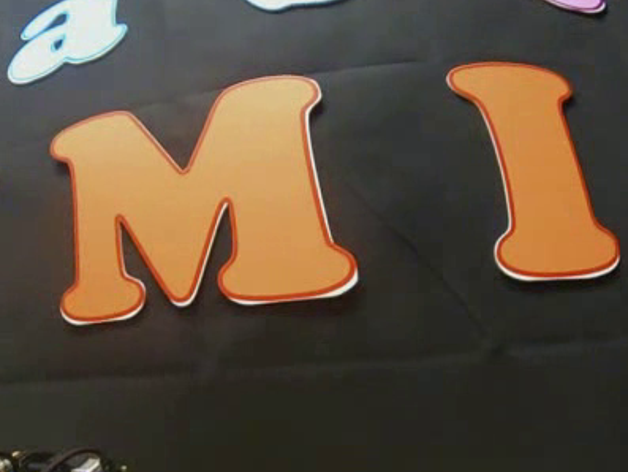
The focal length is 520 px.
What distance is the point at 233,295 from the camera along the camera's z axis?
20.55 inches

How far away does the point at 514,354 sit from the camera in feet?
1.57

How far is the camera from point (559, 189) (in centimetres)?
50.6

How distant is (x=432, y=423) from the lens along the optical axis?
0.48 m

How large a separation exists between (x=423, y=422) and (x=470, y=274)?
0.567ft

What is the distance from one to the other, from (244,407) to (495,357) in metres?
0.27

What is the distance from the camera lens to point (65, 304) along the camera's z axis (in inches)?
21.58

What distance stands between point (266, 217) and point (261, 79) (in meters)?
0.20

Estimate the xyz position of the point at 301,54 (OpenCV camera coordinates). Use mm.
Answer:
(0, -251, 586)

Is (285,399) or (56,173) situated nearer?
(285,399)

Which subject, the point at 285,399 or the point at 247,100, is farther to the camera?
the point at 247,100

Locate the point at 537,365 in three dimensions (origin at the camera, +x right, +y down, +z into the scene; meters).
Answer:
(0.235, 0.128, 0.474)

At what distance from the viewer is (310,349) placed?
0.51 metres

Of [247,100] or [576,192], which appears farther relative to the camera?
[247,100]

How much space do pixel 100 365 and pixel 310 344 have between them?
24.8 cm

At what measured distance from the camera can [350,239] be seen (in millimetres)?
520

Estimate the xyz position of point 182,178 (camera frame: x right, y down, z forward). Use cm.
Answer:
(-14.1, -7.6, 55.6)

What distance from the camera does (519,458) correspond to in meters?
0.46

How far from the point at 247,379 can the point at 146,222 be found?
227 mm

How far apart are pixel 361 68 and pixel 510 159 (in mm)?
196

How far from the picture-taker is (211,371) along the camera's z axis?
1.684 feet
